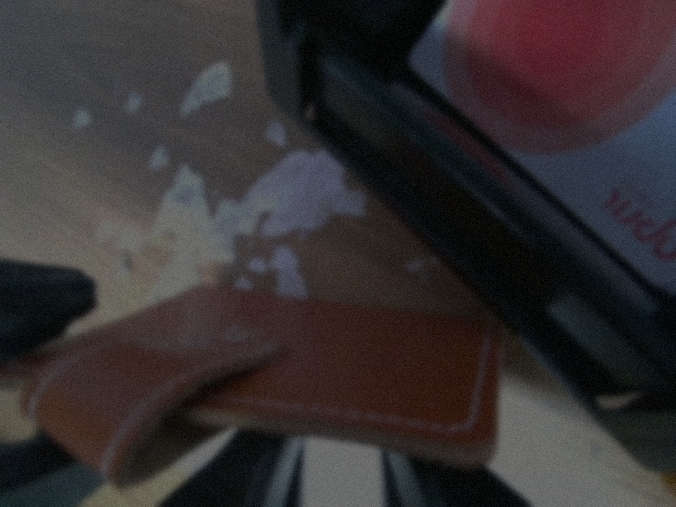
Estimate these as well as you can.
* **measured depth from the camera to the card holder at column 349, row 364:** 0.08 m
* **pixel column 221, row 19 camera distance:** 0.15 m
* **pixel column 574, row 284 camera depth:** 0.07 m
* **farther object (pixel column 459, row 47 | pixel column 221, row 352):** Pixel column 459, row 47
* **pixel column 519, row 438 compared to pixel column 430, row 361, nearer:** Pixel column 430, row 361
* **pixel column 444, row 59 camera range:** 0.11 m
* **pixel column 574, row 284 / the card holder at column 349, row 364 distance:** 0.04 m
